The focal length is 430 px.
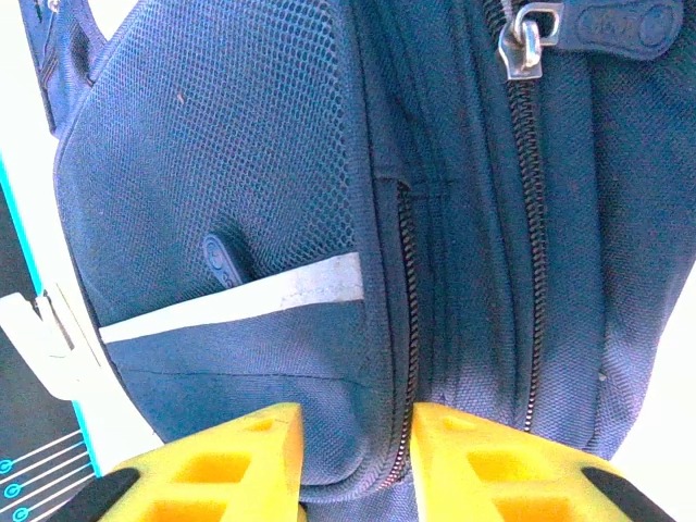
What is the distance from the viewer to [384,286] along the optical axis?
0.284 ft

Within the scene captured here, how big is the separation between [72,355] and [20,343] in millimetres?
57

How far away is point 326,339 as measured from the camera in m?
0.096

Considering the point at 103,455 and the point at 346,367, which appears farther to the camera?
the point at 103,455

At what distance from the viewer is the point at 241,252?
0.110m

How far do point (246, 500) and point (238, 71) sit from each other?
0.277 ft

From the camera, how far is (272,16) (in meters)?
0.086

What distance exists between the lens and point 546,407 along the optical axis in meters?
0.116

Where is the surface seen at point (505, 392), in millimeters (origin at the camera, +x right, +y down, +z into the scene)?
(41, 33, 111)

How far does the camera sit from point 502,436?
73 millimetres

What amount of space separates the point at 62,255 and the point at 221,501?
55.8cm

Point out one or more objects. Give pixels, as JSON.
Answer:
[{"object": "mesh pocket", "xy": [218, 152]}]

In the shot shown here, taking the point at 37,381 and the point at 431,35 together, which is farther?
the point at 37,381

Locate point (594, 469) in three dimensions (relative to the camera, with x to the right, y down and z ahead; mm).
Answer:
(36, 30, 62)

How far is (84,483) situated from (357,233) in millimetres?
787

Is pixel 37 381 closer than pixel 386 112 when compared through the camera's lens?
No

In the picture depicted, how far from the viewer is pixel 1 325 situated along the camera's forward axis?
49.7 cm

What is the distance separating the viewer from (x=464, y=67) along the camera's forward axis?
9.7cm
